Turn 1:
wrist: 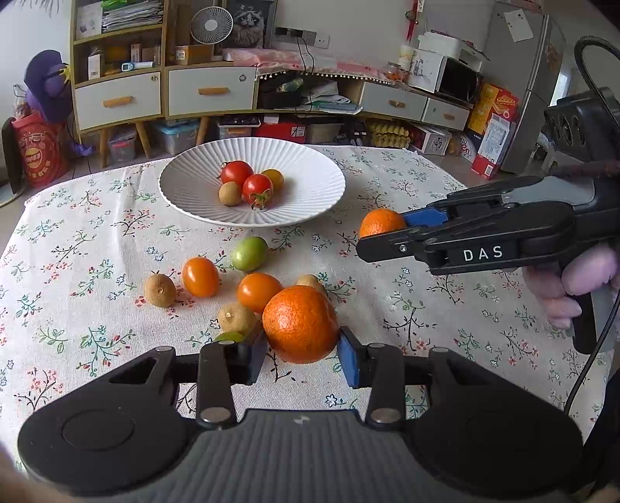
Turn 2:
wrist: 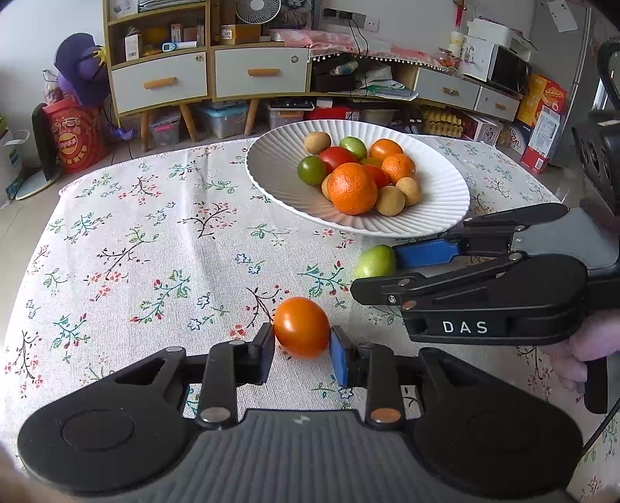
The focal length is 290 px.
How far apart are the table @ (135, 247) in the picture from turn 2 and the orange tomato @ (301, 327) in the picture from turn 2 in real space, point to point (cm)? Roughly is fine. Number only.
16
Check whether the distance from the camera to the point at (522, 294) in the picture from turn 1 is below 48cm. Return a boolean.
True
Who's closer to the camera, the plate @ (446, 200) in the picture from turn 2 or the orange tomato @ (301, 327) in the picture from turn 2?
orange tomato
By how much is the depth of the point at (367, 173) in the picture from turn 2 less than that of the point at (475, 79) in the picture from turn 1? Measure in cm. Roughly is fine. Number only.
110
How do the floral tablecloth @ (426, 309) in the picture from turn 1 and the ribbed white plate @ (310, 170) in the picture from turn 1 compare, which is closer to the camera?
floral tablecloth
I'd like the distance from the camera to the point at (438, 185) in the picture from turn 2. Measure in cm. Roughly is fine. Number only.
25
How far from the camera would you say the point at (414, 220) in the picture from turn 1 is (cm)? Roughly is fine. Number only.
20
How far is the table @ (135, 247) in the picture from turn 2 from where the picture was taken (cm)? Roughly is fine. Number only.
21
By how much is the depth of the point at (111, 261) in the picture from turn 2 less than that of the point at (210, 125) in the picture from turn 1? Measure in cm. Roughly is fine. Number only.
92
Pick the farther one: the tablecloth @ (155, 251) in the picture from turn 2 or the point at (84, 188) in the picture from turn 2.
point at (84, 188) in the picture from turn 2
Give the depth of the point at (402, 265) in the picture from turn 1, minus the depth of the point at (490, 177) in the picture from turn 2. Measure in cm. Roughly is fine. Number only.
-6
